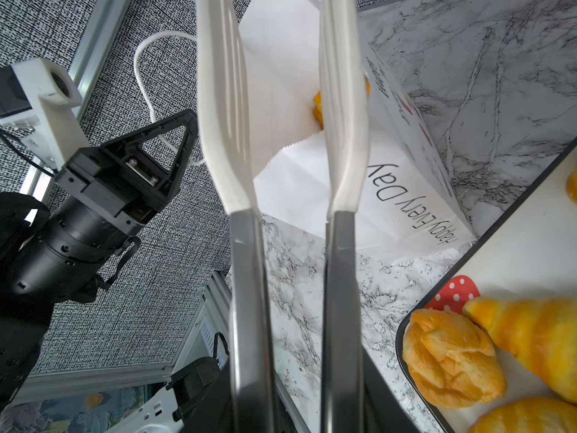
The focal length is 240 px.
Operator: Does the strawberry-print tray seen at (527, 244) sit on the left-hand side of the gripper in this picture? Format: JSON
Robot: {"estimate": false}
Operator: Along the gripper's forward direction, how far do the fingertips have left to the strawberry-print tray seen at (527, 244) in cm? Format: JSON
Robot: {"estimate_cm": 15.4}
